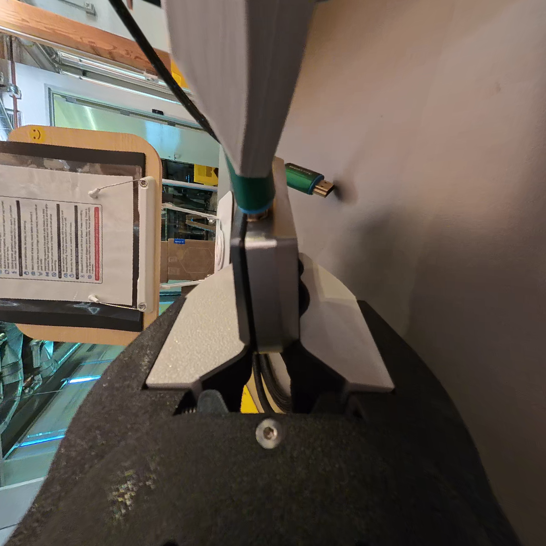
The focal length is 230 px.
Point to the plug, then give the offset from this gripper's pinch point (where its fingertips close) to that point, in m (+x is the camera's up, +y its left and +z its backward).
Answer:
(251,192), offset (0.011, 0.004, 0.089)

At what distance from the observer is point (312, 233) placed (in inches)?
6.73

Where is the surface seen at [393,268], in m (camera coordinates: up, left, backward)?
(0.002, -0.056, -0.107)

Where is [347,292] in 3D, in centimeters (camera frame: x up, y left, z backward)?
(-0.8, -3.2, -9.7)

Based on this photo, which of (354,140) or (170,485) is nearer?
(170,485)

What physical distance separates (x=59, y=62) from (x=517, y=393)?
5.464 m

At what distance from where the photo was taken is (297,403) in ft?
0.561

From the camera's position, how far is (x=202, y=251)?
10.006 feet

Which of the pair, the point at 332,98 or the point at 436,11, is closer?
the point at 436,11

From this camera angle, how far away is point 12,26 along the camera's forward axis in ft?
6.168

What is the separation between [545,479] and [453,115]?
116 mm

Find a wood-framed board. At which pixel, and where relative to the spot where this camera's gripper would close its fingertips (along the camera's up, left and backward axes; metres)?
(82,236), offset (0.050, 0.301, -0.220)

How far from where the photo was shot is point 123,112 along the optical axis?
11.070 feet

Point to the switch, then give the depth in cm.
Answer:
(266, 295), 6.0 cm

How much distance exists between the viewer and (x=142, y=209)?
34.3 cm

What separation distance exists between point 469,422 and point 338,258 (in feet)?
0.301

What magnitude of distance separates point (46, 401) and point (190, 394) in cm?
577.7

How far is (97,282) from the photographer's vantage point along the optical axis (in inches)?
14.67

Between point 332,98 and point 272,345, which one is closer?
point 272,345

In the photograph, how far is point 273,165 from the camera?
0.096m
